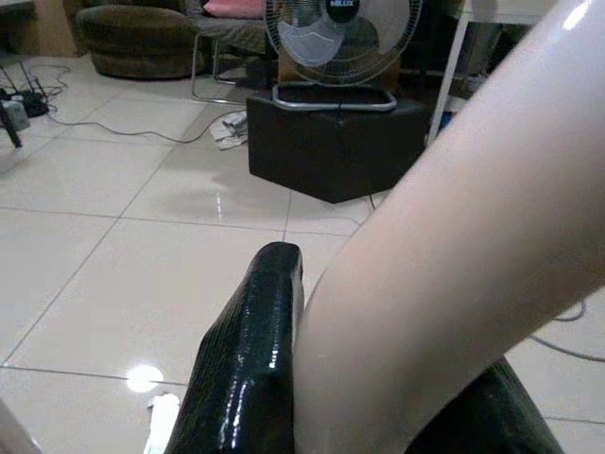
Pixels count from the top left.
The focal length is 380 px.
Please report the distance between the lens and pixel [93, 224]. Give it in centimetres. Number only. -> 110.0
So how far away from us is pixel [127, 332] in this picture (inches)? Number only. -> 32.7
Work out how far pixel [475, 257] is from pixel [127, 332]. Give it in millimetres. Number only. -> 897
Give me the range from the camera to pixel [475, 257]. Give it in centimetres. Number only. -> 6.8
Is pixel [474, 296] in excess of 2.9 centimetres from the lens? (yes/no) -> yes
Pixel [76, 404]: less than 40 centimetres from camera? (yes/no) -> no
